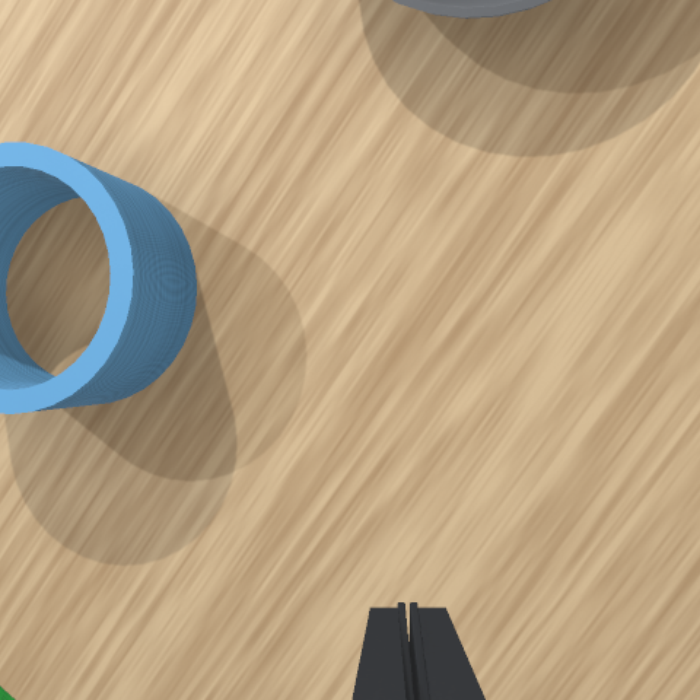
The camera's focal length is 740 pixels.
Q: Is my end effector aligned on the surface at (458, 540) inside 25 mm? Reply YES or NO.
A: NO
Q: how much further forward from the jaw tips to the surface at (458, 540)
A: ~148 mm
